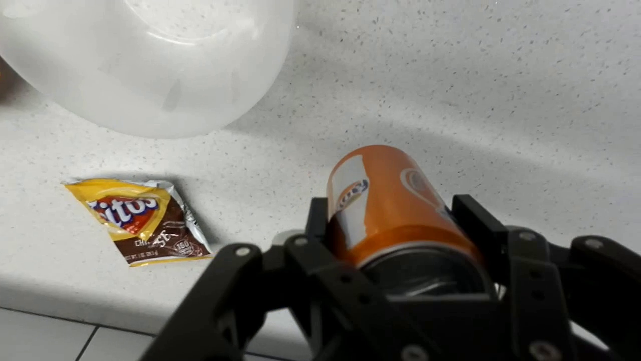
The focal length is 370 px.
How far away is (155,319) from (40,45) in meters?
0.423

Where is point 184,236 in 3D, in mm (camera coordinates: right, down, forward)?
(-154, 66, 404)

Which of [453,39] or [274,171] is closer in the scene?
[453,39]

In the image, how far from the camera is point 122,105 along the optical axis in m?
0.274

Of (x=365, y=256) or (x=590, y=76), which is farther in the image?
(x=590, y=76)

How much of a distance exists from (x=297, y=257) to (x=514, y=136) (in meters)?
0.307

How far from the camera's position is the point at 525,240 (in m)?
0.120

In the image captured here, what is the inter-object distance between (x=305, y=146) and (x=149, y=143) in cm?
15.7

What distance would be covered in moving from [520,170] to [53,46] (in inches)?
16.28

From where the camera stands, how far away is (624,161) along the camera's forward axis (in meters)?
0.355

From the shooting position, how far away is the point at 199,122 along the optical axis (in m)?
0.258

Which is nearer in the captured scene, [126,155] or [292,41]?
[292,41]

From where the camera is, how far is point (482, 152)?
1.171ft

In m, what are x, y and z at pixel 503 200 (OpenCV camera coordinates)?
(0.191, 0.026, 0.389)

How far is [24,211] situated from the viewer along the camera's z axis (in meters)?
0.426

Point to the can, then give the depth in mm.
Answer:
(395, 195), 146 mm

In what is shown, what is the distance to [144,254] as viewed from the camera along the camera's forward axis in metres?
0.418

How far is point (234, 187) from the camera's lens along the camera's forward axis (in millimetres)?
394
